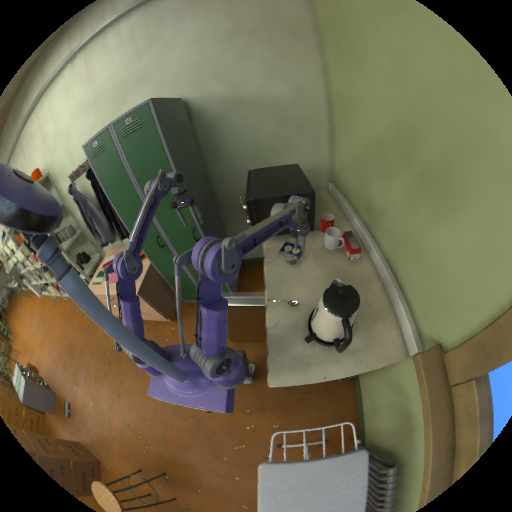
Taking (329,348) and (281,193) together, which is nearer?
(329,348)

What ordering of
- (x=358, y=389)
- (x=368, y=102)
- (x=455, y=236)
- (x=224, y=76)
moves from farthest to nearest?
(x=358, y=389)
(x=224, y=76)
(x=368, y=102)
(x=455, y=236)

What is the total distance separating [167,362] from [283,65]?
1681 millimetres

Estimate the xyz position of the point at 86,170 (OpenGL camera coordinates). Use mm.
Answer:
(-1667, 841, -1087)

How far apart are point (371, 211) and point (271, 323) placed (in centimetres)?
75.0

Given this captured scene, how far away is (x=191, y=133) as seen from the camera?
3.381 feet

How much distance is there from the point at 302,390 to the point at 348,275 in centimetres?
101.8

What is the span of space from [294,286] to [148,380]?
1.726m

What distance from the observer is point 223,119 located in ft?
3.289

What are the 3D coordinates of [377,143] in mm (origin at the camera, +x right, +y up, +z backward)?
(545, 504, -577)

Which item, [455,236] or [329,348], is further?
[329,348]

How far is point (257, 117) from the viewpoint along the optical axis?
0.999 m

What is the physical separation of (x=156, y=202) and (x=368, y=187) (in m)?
0.989

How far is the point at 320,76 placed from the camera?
0.736m

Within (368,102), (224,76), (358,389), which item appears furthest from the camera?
(358,389)

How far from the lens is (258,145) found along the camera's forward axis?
3.788ft

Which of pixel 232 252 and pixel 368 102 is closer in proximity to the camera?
pixel 232 252

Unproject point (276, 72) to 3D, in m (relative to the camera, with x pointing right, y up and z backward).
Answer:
(0.133, 1.193, -0.746)

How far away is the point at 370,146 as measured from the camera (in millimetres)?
641

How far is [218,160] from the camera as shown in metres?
1.234

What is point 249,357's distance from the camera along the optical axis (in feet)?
4.563

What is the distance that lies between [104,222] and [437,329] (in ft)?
8.718

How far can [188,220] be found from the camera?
1092mm
